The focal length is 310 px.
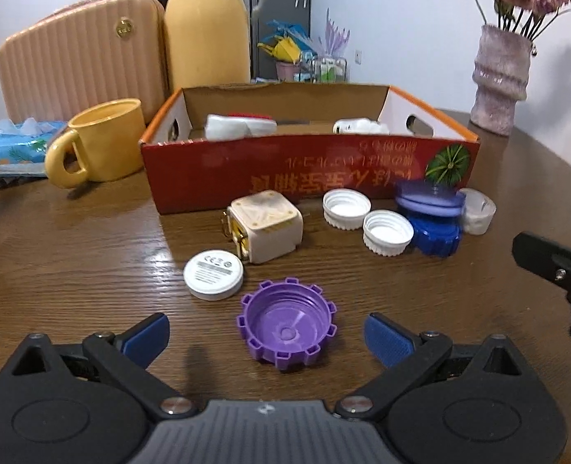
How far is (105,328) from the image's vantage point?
0.171m

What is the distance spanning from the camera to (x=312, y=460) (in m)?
0.043

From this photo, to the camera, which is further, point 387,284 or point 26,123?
point 26,123

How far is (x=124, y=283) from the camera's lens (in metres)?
0.202

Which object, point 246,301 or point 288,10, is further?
point 288,10

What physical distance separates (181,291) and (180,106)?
287 millimetres

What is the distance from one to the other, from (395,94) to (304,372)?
16.71 inches

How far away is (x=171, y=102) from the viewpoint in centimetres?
32.8

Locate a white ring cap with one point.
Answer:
[476, 211]

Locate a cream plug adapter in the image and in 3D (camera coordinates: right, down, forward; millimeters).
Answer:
(267, 229), at (-12, -2, 207)

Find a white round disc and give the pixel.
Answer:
(213, 274)

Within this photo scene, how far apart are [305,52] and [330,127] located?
2.015 m

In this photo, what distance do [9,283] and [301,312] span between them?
0.255 meters

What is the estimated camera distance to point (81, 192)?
0.305 meters

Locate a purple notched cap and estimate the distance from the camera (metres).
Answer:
[286, 330], 0.163 metres

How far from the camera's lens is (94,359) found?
0.072m

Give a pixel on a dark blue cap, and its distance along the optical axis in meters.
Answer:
(434, 235), 0.227 meters

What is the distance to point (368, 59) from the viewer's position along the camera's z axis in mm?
1545

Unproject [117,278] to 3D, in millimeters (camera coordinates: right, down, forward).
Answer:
(-126, 35, 206)

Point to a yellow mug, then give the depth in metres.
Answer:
(98, 148), 0.292 metres

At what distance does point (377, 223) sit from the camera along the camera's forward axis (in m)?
0.244

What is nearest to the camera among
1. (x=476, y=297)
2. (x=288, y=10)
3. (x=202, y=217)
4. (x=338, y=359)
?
(x=338, y=359)

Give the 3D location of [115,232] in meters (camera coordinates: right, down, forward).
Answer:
(-0.153, 0.000, 0.248)
